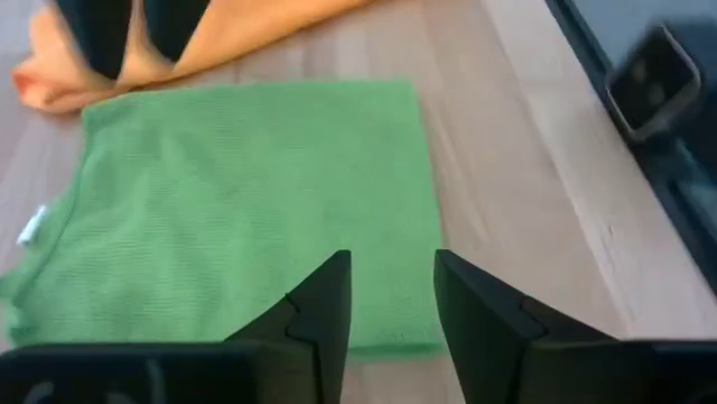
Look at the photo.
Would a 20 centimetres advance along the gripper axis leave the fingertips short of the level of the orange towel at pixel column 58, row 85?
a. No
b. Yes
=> a.
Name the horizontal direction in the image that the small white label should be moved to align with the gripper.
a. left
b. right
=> b.
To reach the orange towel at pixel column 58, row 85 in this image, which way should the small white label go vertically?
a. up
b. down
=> a.
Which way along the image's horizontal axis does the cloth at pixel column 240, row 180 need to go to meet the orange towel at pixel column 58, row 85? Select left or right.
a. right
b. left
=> b.
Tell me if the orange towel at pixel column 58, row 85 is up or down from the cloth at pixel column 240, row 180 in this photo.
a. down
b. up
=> b.
